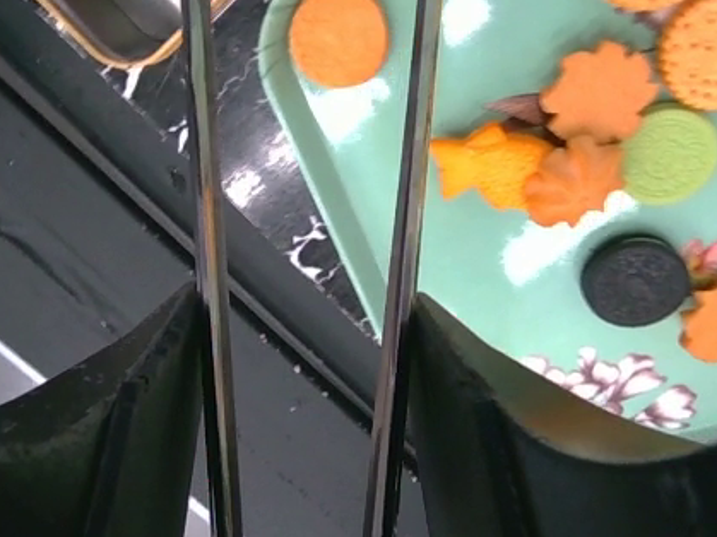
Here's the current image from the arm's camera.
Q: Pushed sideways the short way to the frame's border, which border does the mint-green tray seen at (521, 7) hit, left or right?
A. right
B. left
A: A
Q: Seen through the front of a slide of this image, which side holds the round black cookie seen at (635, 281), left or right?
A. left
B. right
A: B
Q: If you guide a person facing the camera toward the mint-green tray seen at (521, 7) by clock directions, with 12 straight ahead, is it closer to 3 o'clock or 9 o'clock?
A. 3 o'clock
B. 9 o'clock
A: B
